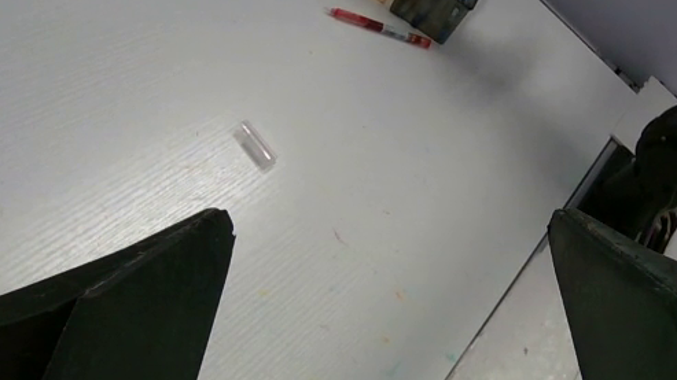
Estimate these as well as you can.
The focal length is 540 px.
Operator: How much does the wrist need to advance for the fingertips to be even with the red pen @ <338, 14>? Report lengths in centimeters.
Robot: Roughly 38.6 centimeters ahead of the tips.
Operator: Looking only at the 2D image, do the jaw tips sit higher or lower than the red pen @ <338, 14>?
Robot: The jaw tips are lower in the 2D image.
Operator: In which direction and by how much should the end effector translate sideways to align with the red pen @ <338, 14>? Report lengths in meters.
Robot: Probably 0.067 meters to the left.
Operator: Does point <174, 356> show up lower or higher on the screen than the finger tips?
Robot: In the image, point <174, 356> appears lower than the finger tips.
